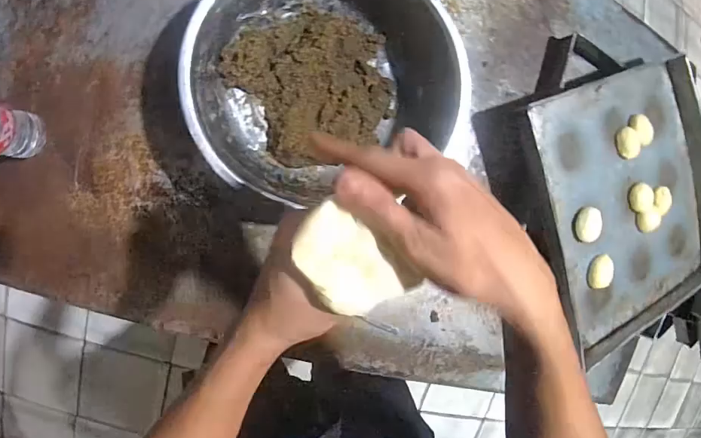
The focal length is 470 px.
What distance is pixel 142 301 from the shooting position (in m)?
0.620

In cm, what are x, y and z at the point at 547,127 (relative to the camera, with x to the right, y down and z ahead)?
(31.3, -14.7, 68.9)

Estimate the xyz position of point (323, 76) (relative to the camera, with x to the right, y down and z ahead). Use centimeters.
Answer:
(-3.4, -19.0, 60.7)

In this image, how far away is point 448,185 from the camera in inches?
11.28

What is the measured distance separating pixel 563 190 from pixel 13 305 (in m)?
1.533

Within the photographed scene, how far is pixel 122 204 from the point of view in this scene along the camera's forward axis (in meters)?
0.601

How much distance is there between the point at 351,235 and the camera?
0.982ft

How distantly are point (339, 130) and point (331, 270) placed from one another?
36.0 cm

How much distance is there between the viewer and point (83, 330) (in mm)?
1275

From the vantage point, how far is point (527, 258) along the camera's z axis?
290 mm

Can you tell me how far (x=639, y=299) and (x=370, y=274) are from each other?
73.8 centimetres

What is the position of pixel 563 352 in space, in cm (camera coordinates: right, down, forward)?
(15.2, 9.1, 29.8)

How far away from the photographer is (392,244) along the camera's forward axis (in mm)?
287

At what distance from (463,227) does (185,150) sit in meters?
0.469

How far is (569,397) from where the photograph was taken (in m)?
0.301

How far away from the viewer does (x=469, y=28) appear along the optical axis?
70.6 centimetres
